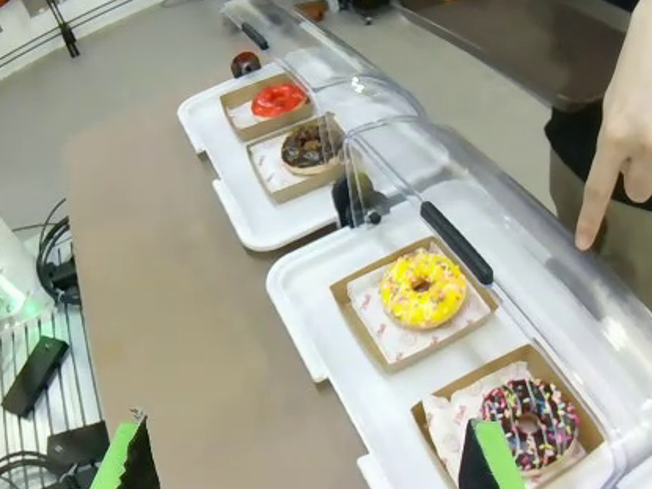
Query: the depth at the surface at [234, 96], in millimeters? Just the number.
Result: 994
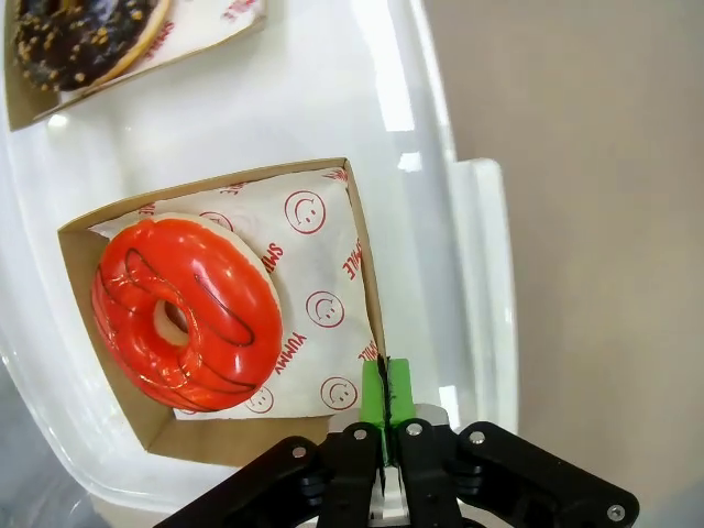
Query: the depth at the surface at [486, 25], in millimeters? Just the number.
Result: 144
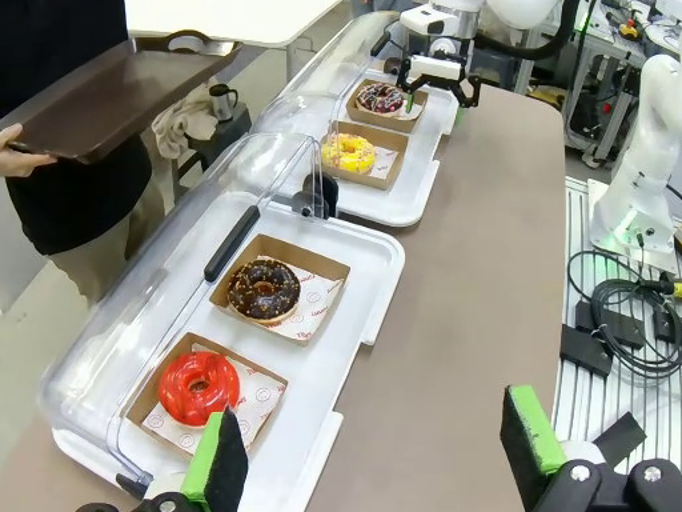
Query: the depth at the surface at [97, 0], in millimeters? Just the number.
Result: 582
